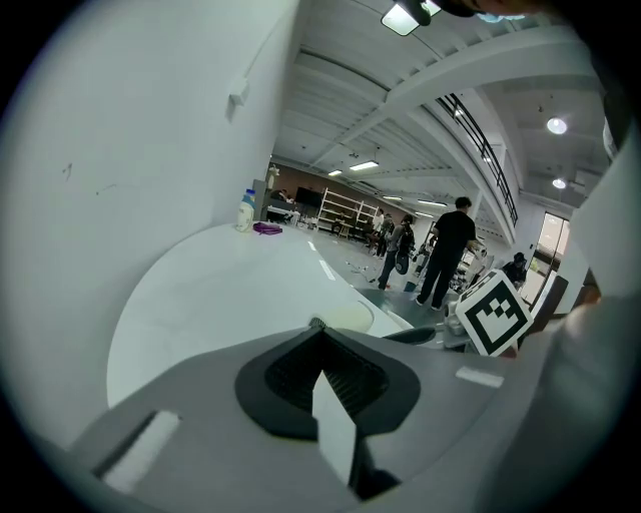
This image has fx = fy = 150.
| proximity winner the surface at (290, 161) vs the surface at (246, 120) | the surface at (246, 120) |
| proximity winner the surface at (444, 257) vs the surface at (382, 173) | the surface at (444, 257) |
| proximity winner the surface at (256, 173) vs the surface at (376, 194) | the surface at (256, 173) |
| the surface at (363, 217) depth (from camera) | 17.6ft |
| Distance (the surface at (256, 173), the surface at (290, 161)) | 14.0ft |
